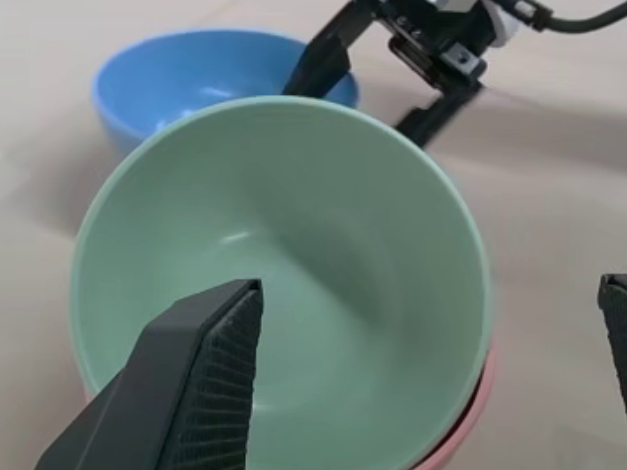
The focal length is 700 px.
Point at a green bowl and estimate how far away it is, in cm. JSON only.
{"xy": [295, 193], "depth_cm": 25.3}
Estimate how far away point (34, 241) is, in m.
0.341
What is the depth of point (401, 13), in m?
0.328
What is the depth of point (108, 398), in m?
0.070
